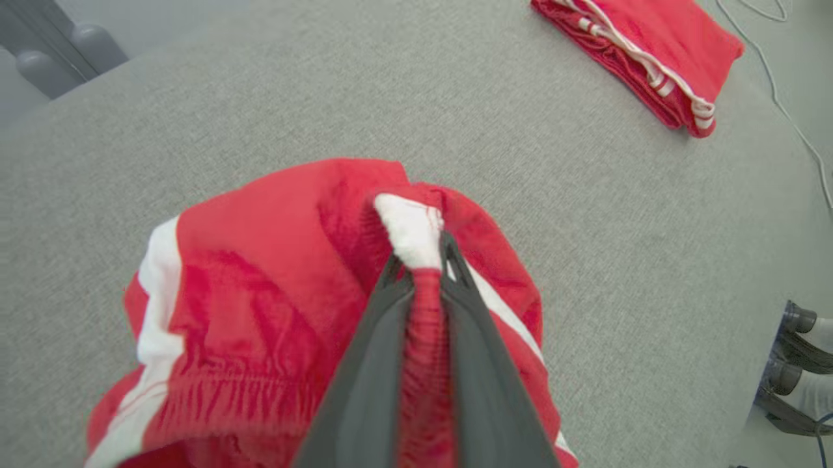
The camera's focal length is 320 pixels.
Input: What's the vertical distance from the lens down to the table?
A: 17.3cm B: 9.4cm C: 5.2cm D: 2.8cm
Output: A
